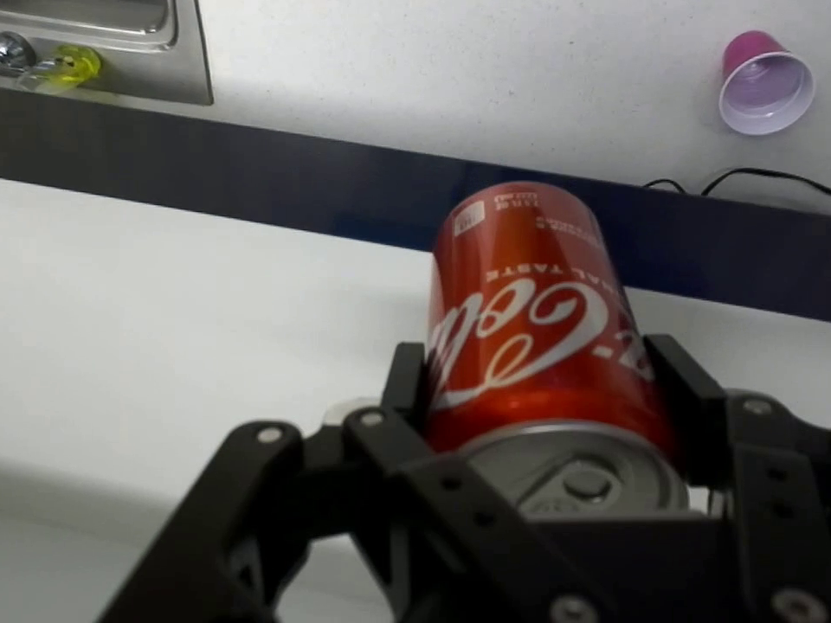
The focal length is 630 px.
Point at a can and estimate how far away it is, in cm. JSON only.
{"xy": [535, 347], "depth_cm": 13.7}
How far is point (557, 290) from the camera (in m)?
0.15
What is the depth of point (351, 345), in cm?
27.8
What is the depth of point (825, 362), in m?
0.23
